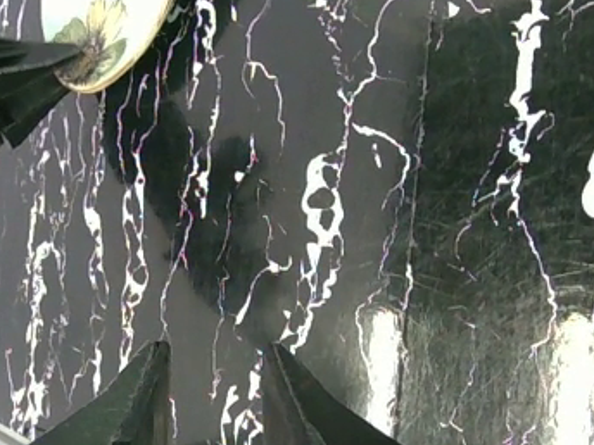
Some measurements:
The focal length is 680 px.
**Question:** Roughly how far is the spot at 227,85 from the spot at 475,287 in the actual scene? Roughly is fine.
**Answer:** approx 19cm

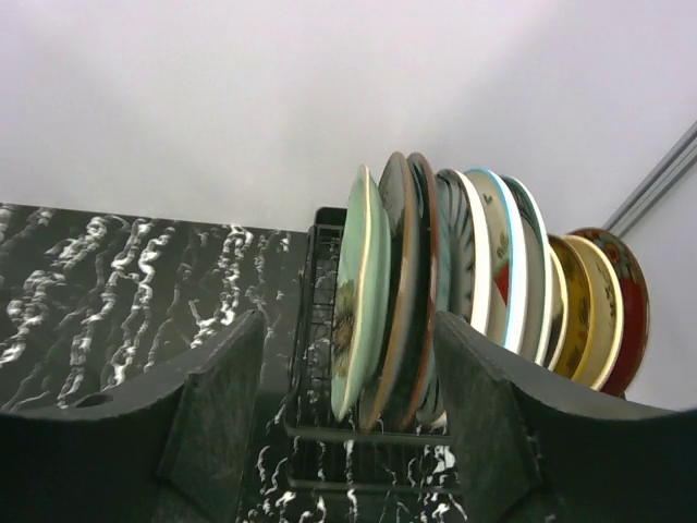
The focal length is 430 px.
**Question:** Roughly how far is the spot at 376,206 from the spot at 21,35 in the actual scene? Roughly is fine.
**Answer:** approx 49cm

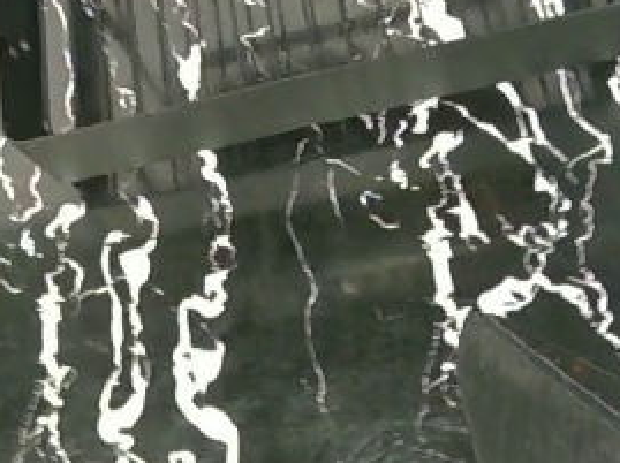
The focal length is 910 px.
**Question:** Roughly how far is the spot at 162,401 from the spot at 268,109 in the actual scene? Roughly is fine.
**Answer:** approx 14cm

